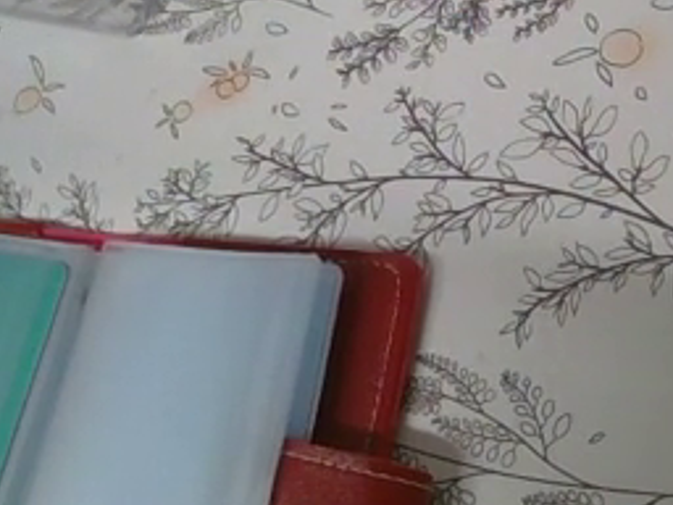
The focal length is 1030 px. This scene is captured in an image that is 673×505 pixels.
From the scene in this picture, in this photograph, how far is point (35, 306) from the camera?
0.788 feet

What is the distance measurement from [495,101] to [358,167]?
0.03m

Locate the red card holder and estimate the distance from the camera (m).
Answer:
(374,322), 0.205 m

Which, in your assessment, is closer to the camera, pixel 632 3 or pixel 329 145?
pixel 632 3

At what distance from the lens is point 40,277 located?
0.24 metres

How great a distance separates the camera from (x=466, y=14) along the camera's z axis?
0.23m

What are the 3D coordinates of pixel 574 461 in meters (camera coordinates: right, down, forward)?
(0.043, 0.037, 0.184)

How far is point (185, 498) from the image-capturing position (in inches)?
8.11

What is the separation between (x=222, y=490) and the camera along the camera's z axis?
20.2 cm

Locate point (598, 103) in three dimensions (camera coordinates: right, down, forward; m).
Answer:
(0.053, -0.030, 0.203)

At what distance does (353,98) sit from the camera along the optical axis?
9.12 inches

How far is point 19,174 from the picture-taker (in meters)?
0.27

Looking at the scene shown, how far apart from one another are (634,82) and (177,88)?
0.12 meters

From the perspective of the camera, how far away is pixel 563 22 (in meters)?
0.21

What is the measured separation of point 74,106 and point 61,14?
1.26 inches

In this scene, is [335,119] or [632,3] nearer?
[632,3]

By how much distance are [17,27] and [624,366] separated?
0.20m

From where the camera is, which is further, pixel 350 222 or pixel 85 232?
pixel 85 232
